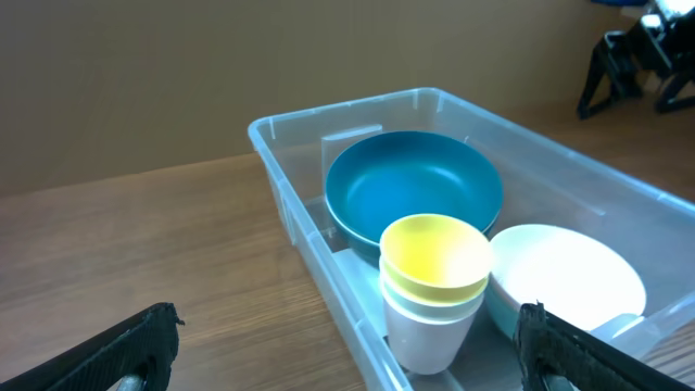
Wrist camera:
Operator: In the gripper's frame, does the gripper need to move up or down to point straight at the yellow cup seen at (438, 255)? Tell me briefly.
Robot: The gripper should go down.
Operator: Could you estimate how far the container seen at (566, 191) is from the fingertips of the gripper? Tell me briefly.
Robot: It's 33.1 cm.
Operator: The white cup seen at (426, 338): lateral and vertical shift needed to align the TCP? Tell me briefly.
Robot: Approximately 5.5 cm right and 12.5 cm down.
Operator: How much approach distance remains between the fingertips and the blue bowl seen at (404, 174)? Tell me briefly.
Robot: It's 36.4 cm.
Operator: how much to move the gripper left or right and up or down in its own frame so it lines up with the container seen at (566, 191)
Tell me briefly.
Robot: It's 21.4 cm right and 7.5 cm down.
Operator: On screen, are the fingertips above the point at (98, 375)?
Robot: Yes.
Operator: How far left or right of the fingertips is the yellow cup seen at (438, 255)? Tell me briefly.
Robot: Probably 6.9 cm right.
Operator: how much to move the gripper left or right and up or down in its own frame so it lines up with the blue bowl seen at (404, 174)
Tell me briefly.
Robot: Go 7.5 cm right and 10.9 cm down.
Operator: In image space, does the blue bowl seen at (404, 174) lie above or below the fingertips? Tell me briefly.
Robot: In the picture, the blue bowl seen at (404, 174) is above the fingertips.
